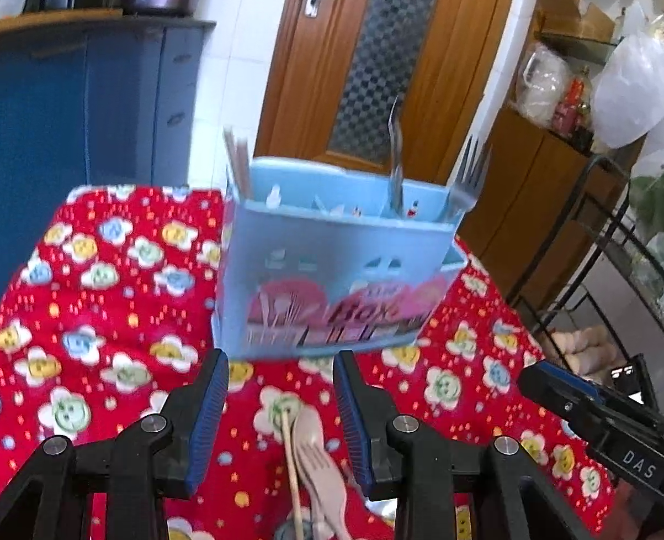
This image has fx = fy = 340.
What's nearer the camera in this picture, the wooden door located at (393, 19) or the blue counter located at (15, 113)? The blue counter
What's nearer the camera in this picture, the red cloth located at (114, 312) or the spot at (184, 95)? The red cloth located at (114, 312)
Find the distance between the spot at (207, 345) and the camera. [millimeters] 258 millimeters
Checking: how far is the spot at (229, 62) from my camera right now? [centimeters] 114.1 centimeters
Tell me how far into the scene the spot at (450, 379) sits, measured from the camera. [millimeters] 285 millimeters
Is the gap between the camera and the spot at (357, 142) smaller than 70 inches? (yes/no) Yes
